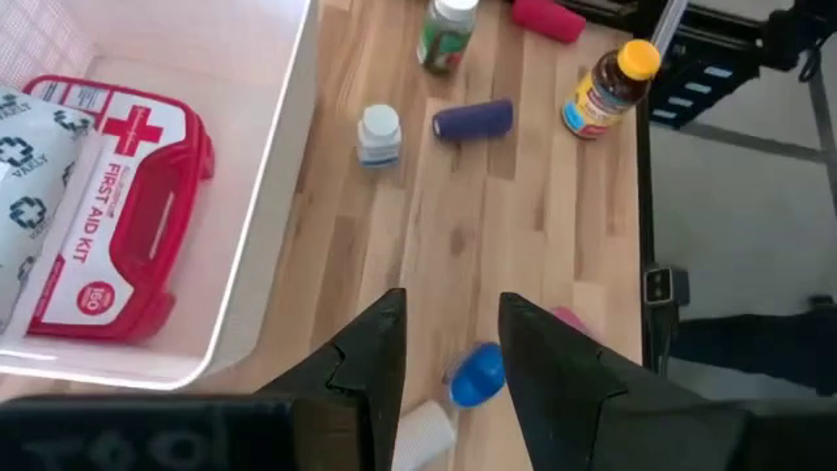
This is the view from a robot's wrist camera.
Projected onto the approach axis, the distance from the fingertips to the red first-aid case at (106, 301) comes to 8.9 inches.
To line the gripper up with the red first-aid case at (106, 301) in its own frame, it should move 11.2 inches to the left and 4.7 inches down.
